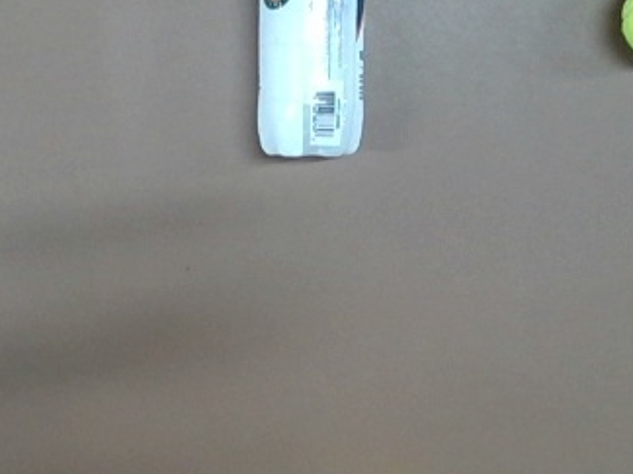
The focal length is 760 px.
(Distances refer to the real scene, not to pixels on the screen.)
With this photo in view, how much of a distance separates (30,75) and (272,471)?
37.9cm

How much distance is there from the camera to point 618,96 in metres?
0.60

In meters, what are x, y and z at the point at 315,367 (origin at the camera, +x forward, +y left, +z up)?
(0.624, 0.002, -0.107)

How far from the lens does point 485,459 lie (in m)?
0.65

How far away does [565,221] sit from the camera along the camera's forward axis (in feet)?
2.01

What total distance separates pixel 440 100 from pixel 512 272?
14.9 centimetres

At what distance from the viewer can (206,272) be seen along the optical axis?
23.76 inches

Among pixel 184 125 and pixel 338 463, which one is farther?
pixel 338 463

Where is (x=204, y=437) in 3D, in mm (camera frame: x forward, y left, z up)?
(630, 95, -168)

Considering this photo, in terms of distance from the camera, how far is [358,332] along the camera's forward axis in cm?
62.1

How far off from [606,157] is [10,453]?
0.54m

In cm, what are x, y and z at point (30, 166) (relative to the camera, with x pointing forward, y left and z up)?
(57.8, 22.6, 5.6)

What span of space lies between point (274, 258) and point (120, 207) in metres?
0.13

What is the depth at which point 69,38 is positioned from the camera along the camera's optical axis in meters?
0.56

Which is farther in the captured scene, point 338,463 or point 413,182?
point 338,463

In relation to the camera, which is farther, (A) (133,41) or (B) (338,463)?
(B) (338,463)

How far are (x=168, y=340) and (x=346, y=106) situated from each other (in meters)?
0.24

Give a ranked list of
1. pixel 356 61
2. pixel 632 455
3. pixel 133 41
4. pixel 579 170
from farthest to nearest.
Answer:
1. pixel 632 455
2. pixel 579 170
3. pixel 133 41
4. pixel 356 61

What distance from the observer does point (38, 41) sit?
1.838 ft

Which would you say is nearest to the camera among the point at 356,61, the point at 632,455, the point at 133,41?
the point at 356,61

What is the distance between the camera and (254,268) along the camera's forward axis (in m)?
0.60

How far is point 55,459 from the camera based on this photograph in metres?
0.63

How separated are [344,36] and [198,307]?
24.4 cm
